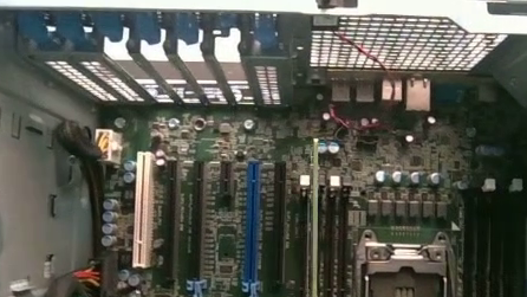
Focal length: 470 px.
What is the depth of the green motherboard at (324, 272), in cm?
35.4
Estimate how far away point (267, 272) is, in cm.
35.3
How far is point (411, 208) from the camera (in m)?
0.349
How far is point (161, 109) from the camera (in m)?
0.361
